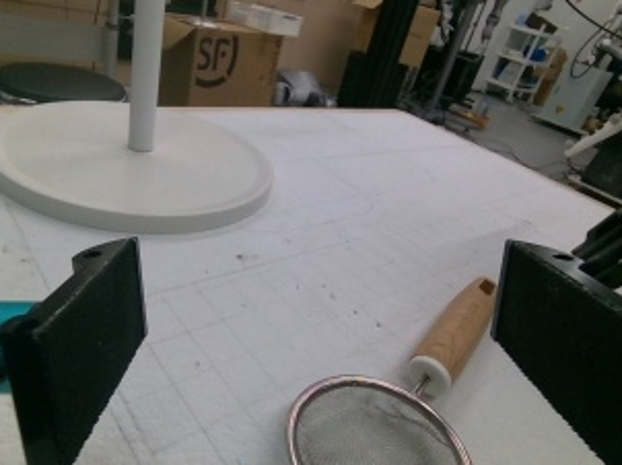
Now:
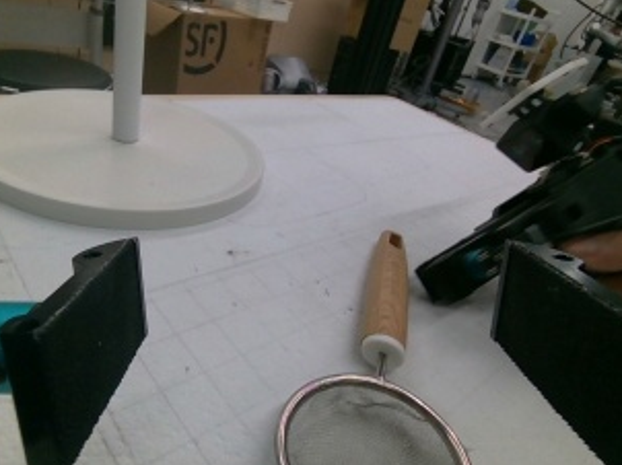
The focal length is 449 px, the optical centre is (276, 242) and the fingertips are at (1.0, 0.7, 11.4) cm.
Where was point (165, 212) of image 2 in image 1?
[179, 218]
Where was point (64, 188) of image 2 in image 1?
[84, 193]
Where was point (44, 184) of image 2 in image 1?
[64, 189]
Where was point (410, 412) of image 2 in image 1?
[415, 413]
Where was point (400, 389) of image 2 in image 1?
[405, 390]
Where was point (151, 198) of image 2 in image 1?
[165, 204]
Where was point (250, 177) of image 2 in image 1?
[259, 186]
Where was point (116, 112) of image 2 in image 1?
[132, 122]
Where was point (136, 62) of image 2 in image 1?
[153, 75]
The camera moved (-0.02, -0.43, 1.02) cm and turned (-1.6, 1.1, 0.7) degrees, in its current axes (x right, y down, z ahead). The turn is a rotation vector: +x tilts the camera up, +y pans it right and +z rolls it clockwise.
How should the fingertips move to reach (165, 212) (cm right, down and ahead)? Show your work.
Same point in image 1: (179, 218)
Lens distortion: small
Corrected for the turn = (179, 218) rotated by (1.6, -1.1, -0.7) degrees = (169, 207)
Shift in y = 207 - 212 = -5 px, too small to triangulate
Depth ≈ 26.1 cm
Right of the camera = (x - centre x) * depth / focal length = (165 - 276) * 26.1 / 449 = -6.5 cm
Down from the camera = (y - centre y) * depth / focal length = (212 - 242) * 26.1 / 449 = -1.7 cm
From the fingertips = (right, down, depth) - fingertips = (-6.5, -1.7, 26.1) - (1.0, 0.7, 11.4) = (-7.5, -2.4, 14.7) cm
Between the fingers? no
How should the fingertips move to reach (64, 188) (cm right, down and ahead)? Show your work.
Same point in image 1: (84, 193)
Lens distortion: small
Corrected for the turn = (84, 193) rotated by (1.6, -1.1, -0.7) degrees = (72, 182)
Shift in x = 72 - 64 = 8 px, too small to triangulate
Depth ≈ 25.5 cm
Right of the camera = (x - centre x) * depth / focal length = (64 - 276) * 25.5 / 449 = -12.0 cm
Down from the camera = (y - centre y) * depth / focal length = (188 - 242) * 25.5 / 449 = -3.1 cm
From the fingertips = (right, down, depth) - fingertips = (-12.0, -3.1, 25.5) - (1.0, 0.7, 11.4) = (-13.0, -3.8, 14.1) cm
Between the fingers? no
